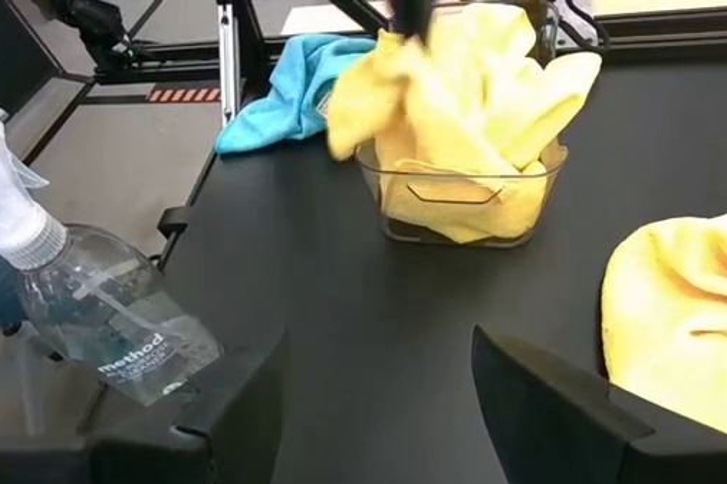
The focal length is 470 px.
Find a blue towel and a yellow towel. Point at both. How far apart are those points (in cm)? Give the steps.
Blue towel: at (279, 117), depth ≈ 56.3 cm
Yellow towel: at (461, 108), depth ≈ 37.1 cm
Difference in the image plane ≈ 17.9 cm
Depth difference = 56.3 − 37.1 = 19.2 cm
Straight-line distance = √(difference in the image plane² + depth difference²) = √(17.9² + 19.2²) = 26.2 cm
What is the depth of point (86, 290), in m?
0.271
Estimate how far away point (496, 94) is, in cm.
38.2
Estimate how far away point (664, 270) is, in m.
0.367
